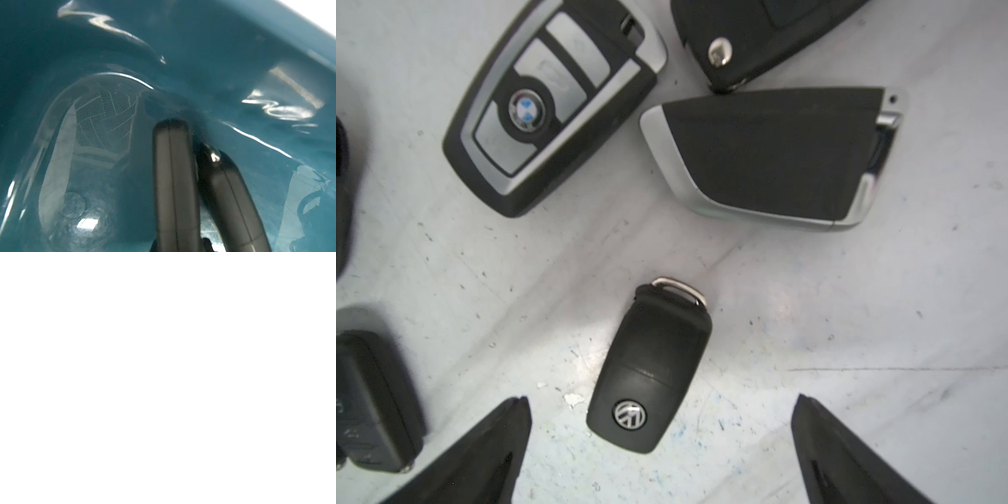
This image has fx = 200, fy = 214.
> How far is the black key at pixel (x=175, y=201) from where the picture was taken, in inches?
Approximately 2.6 inches.
> how far to strafe and how far to raise or lower to aim at the black key at pixel (x=175, y=201)
In inches, please.
Left: 0.1 inches / up: 1.6 inches.
